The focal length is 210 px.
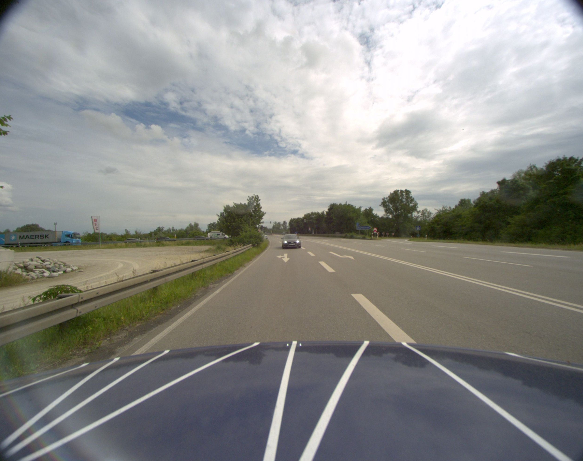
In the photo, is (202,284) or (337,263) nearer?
(202,284)

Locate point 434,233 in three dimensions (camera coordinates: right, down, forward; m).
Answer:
(29.12, 0.68, 42.71)

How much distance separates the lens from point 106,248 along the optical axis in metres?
47.7

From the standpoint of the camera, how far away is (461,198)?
5691 cm

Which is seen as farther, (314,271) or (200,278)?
(314,271)

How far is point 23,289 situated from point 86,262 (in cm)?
1512

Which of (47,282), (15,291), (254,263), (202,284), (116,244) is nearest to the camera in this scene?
(202,284)

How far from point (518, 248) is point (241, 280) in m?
18.5

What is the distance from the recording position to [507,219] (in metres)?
27.9

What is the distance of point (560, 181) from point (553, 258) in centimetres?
2064

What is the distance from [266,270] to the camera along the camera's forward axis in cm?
975

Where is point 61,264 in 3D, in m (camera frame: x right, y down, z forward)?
(-21.25, 3.16, 20.03)

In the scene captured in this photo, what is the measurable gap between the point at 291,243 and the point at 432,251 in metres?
11.6

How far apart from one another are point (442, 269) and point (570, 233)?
75.3 feet

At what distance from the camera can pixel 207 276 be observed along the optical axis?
736 centimetres

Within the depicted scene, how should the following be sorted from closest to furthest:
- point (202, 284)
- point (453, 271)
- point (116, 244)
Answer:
point (202, 284), point (453, 271), point (116, 244)

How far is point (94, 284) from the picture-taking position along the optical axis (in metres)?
15.0

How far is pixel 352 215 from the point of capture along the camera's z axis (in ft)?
152

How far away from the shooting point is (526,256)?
10.4 metres

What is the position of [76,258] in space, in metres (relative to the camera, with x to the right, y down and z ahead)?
(-30.70, 4.05, 30.97)

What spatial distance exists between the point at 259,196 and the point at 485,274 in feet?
122

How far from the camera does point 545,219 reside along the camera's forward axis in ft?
71.6
